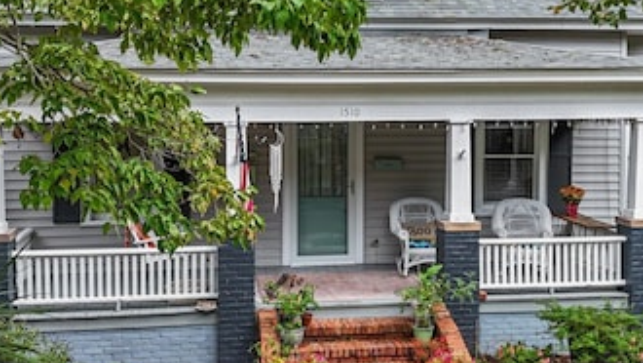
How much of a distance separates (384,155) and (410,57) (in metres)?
2.31

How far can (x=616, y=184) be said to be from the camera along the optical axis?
11284 millimetres

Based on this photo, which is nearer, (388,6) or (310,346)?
(310,346)

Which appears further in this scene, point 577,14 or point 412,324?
point 577,14

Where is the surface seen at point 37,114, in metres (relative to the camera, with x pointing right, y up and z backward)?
(-3.01, 0.72, -7.93)

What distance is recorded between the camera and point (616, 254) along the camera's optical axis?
29.4 feet

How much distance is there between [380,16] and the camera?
10329 millimetres

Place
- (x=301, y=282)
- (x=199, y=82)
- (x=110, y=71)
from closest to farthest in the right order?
(x=110, y=71) < (x=199, y=82) < (x=301, y=282)

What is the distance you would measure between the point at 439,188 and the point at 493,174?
2.98ft

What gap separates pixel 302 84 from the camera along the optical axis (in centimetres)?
810

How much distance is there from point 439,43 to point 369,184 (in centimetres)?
231

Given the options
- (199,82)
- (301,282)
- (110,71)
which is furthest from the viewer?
(301,282)

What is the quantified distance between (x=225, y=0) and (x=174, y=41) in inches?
35.4

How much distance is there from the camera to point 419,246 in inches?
394

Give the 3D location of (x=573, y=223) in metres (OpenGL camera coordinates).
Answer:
(3.55, -0.58, -10.49)

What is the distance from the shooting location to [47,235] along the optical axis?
406 inches

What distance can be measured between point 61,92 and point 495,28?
7.46 m

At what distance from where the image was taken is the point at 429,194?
432 inches

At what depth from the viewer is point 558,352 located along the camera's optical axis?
8.83 metres

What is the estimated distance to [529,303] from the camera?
8.79m

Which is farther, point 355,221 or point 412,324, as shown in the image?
point 355,221

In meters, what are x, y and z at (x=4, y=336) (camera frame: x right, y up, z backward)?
(-2.11, -1.03, -5.06)

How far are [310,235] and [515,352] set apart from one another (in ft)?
11.8
